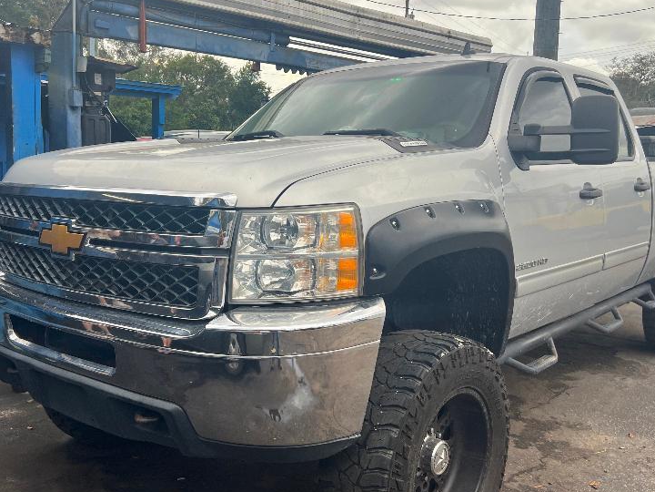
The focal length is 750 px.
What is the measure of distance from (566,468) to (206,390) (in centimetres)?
219

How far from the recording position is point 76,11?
6.29 m

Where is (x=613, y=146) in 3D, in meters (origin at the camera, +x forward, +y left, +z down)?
(3.37, -1.28, -0.44)

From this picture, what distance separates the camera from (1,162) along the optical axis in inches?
401

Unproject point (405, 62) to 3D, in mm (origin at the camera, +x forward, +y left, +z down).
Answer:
(3968, -409, -966)

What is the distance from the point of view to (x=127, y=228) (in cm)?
241

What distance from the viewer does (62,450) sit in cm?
368

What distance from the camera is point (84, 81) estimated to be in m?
6.45

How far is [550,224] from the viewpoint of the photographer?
3.51 meters

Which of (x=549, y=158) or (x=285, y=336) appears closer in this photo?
(x=285, y=336)

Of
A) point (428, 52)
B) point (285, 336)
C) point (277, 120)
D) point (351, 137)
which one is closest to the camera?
point (285, 336)

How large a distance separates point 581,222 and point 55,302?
2.57m

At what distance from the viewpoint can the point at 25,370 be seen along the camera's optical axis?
8.93ft

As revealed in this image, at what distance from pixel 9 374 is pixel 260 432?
4.15 feet

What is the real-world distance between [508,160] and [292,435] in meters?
1.68

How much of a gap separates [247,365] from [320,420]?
28cm

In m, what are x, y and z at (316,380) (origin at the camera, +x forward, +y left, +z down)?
(2.17, 0.03, 0.39)

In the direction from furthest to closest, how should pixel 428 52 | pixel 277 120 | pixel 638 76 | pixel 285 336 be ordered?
pixel 638 76
pixel 428 52
pixel 277 120
pixel 285 336

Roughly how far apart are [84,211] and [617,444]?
2.98 m

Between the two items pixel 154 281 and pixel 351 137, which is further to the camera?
pixel 351 137

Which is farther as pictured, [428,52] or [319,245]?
[428,52]

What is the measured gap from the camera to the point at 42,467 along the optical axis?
3489mm

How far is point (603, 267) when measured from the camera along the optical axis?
417 centimetres
